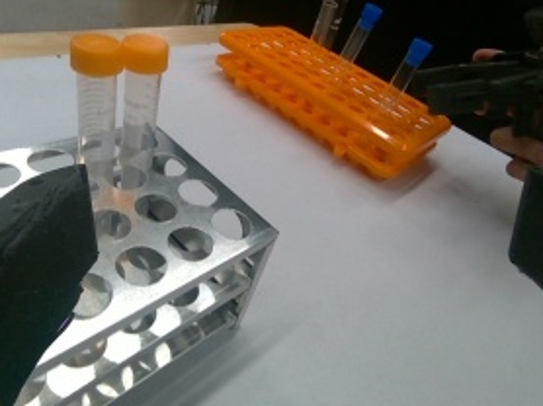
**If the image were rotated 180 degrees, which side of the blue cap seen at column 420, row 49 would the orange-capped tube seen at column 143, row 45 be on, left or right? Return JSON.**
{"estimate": "right"}

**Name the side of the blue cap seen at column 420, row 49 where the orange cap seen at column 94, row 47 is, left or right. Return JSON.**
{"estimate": "left"}

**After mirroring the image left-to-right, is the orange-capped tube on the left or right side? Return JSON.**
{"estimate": "right"}

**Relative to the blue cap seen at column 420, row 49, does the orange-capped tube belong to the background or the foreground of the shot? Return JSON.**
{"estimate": "the foreground"}

